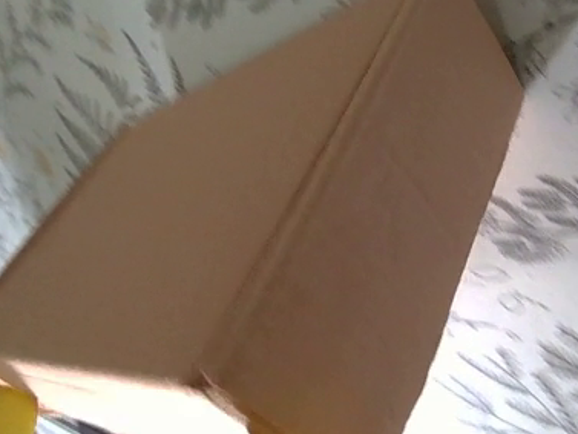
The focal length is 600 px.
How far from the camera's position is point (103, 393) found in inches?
4.57

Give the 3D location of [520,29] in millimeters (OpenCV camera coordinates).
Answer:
(54, -44, 138)

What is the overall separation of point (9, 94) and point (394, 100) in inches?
11.54

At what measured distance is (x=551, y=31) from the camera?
0.133 m

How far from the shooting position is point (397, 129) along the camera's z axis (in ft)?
0.365

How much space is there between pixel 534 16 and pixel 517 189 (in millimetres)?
44

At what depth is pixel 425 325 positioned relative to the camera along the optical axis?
0.375 feet

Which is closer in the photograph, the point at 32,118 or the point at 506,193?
the point at 506,193

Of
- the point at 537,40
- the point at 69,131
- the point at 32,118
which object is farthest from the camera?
the point at 32,118

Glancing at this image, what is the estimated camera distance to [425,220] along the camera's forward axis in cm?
11.5

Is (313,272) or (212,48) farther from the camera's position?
(212,48)

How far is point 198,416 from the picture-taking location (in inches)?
3.75

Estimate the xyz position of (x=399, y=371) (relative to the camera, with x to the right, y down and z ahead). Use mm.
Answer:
(20, 29, 108)

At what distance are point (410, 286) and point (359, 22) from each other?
0.058 meters

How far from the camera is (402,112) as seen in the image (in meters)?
0.112

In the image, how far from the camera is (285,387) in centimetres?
9.1

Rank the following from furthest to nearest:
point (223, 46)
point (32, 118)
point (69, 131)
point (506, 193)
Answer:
point (32, 118)
point (69, 131)
point (223, 46)
point (506, 193)

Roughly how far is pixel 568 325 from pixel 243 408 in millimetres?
116

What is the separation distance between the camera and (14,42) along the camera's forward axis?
311 mm

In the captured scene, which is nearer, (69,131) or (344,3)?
(344,3)

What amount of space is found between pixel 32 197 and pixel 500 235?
0.315 metres

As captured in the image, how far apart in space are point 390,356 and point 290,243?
0.101ft

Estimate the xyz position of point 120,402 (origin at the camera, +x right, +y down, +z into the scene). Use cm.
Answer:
(-3.2, 3.6, 11.6)
